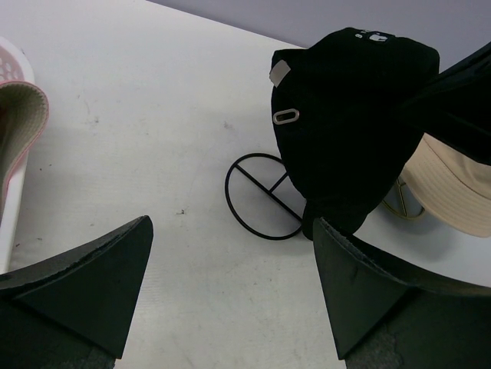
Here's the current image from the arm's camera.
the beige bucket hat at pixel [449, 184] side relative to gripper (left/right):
Right
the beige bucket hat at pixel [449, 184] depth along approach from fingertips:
199 mm
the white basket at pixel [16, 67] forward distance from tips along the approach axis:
199 mm
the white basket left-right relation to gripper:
Left
